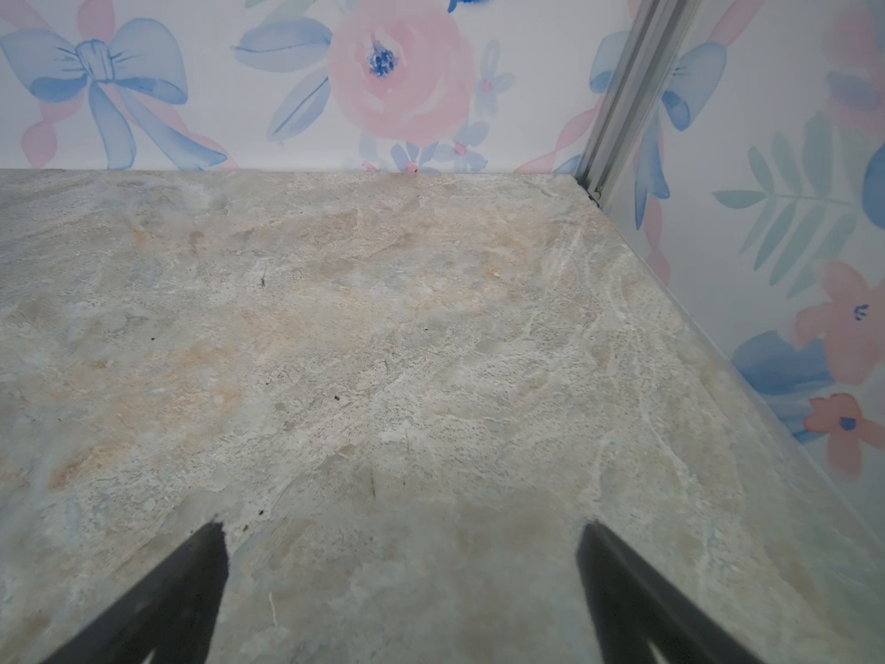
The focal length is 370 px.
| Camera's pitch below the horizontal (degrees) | 47° |
